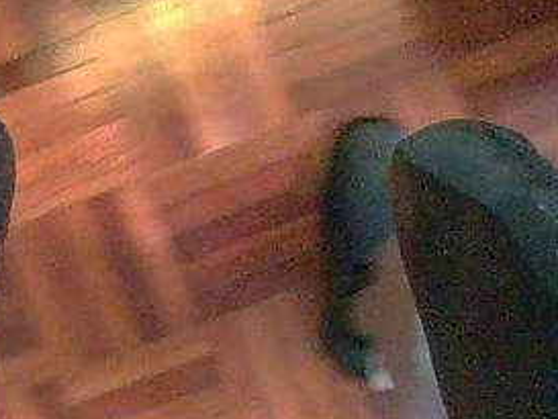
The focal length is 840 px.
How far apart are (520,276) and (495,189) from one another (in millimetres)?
11

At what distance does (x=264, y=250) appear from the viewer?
660mm

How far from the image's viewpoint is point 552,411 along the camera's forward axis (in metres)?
0.074

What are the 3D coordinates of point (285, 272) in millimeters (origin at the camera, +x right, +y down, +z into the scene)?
(2, 48, 664)

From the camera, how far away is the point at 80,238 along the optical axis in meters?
0.644

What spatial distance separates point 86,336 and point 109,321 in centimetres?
2.2

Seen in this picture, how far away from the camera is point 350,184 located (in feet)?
2.052

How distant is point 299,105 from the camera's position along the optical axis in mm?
641

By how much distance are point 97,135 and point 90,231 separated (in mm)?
76

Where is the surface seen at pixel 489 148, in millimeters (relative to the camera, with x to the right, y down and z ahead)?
(22, -7, 93)

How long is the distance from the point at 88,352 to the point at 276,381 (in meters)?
0.150

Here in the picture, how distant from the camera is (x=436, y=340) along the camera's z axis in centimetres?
9.9

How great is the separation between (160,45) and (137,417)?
0.976 ft

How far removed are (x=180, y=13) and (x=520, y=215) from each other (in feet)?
1.866

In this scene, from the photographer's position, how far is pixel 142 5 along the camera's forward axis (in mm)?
615

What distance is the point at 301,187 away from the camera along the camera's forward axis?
2.138ft

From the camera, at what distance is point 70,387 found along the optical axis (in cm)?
66.4

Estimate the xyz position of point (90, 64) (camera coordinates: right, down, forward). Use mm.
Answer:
(-146, -112, 619)
